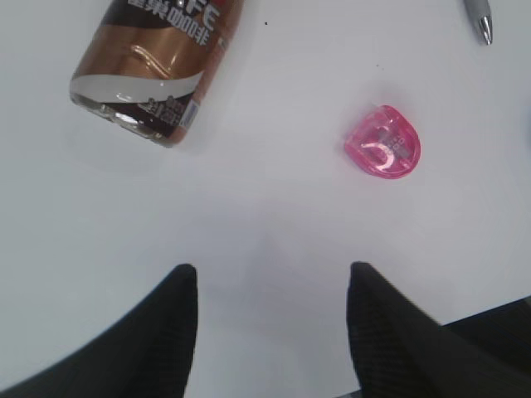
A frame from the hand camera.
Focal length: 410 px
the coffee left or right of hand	left
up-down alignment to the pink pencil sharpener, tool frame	1.0 cm up
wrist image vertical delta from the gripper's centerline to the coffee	5.7 cm up
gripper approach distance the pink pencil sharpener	13.2 cm
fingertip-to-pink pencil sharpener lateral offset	6.6 cm to the right
